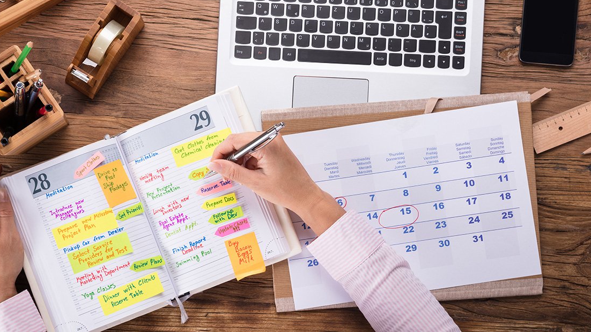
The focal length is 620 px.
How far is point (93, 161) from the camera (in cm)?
70.0
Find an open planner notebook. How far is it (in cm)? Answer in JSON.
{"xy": [142, 219], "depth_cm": 70.1}
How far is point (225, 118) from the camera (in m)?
0.71
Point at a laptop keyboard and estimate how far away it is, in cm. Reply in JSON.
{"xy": [351, 23], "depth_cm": 75.4}
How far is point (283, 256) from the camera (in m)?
0.71
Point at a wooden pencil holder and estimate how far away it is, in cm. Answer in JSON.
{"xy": [7, 105], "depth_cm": 65.8}
